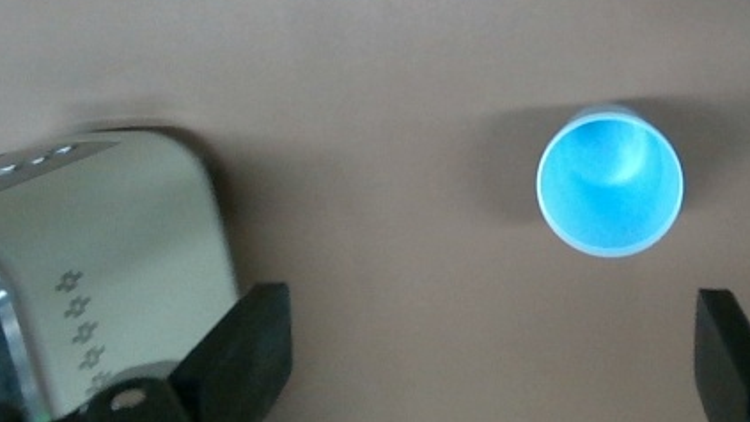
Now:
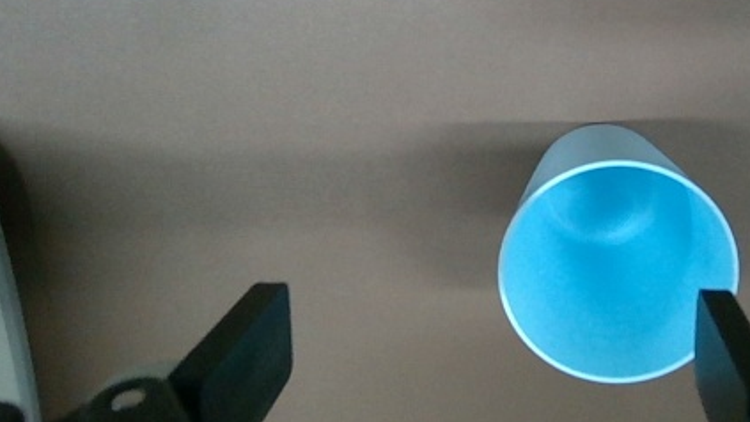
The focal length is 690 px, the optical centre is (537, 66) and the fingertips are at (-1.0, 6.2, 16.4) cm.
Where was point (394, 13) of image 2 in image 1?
[460, 41]
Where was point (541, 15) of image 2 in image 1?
[556, 33]
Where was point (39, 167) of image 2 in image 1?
[237, 160]
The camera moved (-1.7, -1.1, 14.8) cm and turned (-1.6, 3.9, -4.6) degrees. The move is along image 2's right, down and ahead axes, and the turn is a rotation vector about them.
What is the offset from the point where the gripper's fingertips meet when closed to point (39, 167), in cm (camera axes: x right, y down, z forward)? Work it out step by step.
Match in image 1: (237, 160)
Lens distortion: small
With the camera's turn undone = (237, 160) rotated by (1.6, -3.9, 4.6) degrees = (174, 116)
Disparity in x = 174 - 39 = 135 px
Pixels from centre = 174 - 537 = -363 px
Depth = (focal length × move right - pixels from centre × move ahead) / disparity = (690 × (-1.7) - (-363) × 14.8) / 135 = (-1173 - (-5372.4)) / 135 = 4199.4 / 135 = 31.1 cm
Right of the camera ≈ -22.7 cm
Down from the camera ≈ 4.6 cm
From the fingertips = (right, down, depth) - fingertips = (-22.7, 4.6, 31.1) - (-1.0, 6.2, 16.4) = (-21.7, -1.6, 14.7) cm
Between the fingers? no
